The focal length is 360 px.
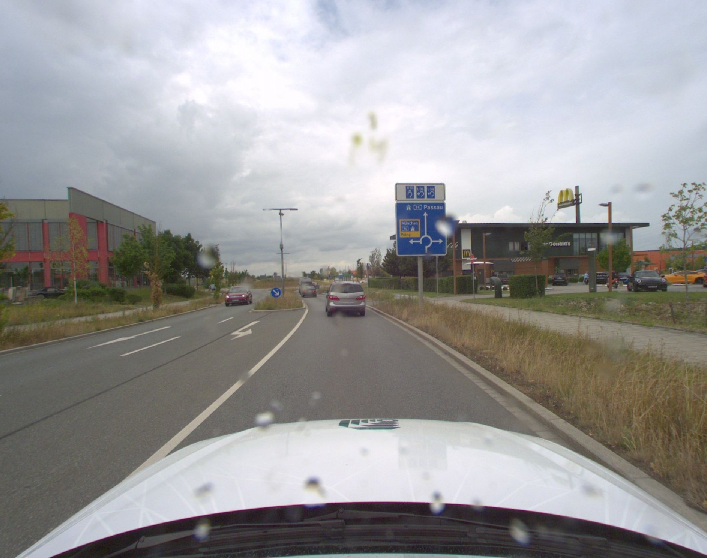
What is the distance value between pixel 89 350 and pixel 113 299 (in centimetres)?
2655

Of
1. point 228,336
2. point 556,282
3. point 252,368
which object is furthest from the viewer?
point 556,282

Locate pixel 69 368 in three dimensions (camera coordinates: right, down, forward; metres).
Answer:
(-5.67, 1.78, 7.45)

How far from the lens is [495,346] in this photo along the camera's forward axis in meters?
7.35

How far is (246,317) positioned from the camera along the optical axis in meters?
17.2

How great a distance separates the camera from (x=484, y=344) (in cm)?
748

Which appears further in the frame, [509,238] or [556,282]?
[509,238]

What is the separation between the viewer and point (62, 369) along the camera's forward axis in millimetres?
7445

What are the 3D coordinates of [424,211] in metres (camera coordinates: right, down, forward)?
(3.46, -3.25, 17.68)

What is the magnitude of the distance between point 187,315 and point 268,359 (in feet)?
56.0

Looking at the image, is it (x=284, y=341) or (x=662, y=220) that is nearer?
(x=284, y=341)

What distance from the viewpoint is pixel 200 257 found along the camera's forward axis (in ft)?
190

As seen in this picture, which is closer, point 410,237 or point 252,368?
point 252,368

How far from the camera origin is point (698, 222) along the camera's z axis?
40.3ft

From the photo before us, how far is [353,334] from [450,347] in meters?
3.76

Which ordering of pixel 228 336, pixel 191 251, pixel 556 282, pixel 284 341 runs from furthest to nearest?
pixel 191 251, pixel 556 282, pixel 228 336, pixel 284 341

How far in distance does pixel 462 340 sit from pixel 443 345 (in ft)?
1.47

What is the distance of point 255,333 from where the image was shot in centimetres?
1156

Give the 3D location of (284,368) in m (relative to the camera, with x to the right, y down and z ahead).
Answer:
(-1.26, 1.63, 6.72)

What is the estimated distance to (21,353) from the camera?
33.1 ft

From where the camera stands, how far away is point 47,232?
43.8 meters

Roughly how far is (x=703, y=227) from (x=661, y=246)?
146 cm

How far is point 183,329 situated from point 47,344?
156 inches
